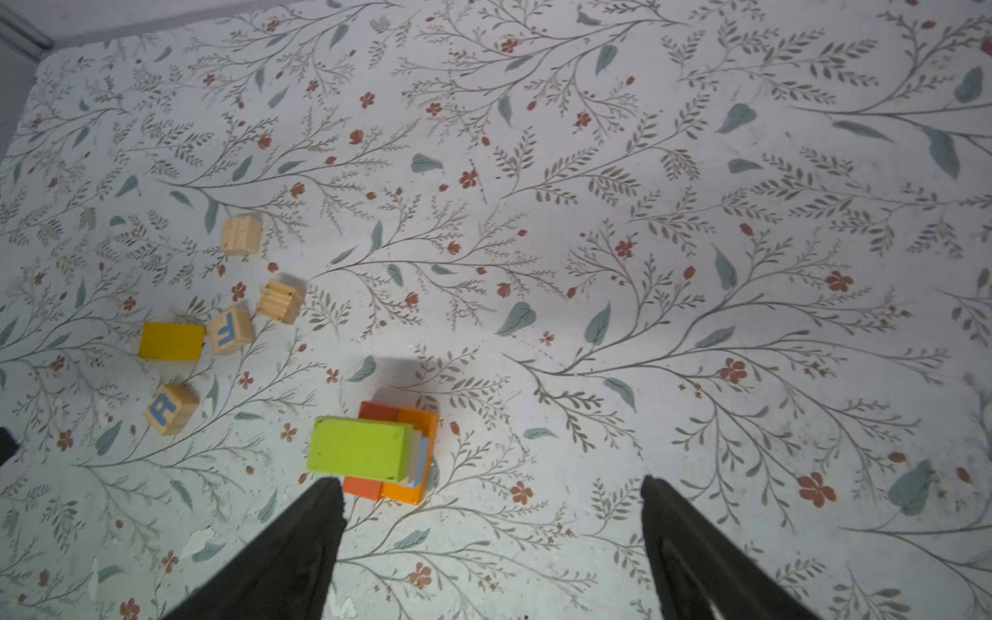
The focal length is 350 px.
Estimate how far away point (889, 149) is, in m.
0.245
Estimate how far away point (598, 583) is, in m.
0.221
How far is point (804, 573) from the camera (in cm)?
20.3
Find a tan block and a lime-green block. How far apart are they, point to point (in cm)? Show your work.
Tan block: at (170, 409), depth ≈ 29.3 cm
Lime-green block: at (363, 448), depth ≈ 20.7 cm
Offset in the image plane ≈ 19.6 cm
Depth offset = 29.3 − 20.7 = 8.6 cm
Straight-line distance = √(offset in the image plane² + depth offset²) = √(19.6² + 8.6²) = 21.4 cm
